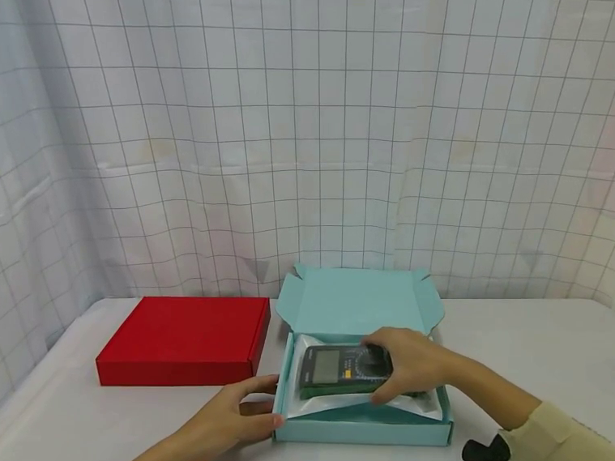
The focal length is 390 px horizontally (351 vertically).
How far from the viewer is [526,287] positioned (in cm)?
82.6

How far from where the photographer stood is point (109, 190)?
0.704 meters

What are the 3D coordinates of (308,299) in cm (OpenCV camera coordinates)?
(0.4, 14.0, 73.0)

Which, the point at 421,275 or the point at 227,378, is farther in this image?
the point at 421,275

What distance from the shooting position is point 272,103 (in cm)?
65.4

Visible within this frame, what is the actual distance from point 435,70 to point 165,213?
56.2cm

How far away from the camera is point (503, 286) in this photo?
0.832 metres

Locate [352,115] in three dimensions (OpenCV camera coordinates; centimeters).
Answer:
(8.0, -22.5, 67.0)

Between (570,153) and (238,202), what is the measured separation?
2.065ft

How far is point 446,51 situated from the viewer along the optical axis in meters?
0.610

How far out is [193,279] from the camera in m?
0.821

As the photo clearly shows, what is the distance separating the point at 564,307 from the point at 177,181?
81.4 cm

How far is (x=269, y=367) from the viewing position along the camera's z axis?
25.46 inches

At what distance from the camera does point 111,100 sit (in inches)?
25.19

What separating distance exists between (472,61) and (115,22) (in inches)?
22.41

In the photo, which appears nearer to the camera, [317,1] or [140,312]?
[317,1]

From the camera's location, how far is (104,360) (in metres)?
0.613

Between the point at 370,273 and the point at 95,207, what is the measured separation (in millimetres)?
528

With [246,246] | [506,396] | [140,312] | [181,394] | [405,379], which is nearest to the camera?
[506,396]

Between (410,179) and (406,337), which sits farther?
(410,179)

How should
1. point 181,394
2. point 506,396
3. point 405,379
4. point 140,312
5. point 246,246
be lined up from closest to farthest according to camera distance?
point 506,396
point 405,379
point 181,394
point 140,312
point 246,246

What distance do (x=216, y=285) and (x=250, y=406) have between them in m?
0.336

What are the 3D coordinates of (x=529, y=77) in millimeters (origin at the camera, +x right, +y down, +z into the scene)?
(384, -292, 622)
